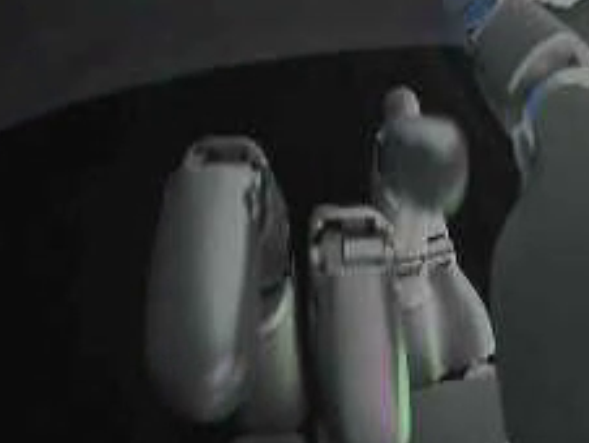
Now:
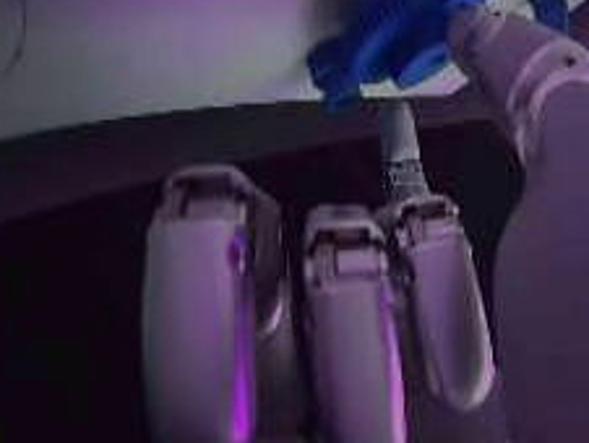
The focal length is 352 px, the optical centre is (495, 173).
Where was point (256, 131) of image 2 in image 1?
[447, 19]
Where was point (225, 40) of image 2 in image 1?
out of view
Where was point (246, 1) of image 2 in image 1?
out of view
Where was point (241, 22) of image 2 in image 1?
out of view
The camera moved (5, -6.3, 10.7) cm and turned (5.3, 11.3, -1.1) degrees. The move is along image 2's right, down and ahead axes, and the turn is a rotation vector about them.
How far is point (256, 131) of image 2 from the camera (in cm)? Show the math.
Match in image 1: (447, 19)
Lens distortion: too large to triangulate
Estimated depth ≈ 19.3 cm
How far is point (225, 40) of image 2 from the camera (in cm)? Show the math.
Match in image 1: out of view, so can't triangulate
Estimated depth ≈ 9.5 cm
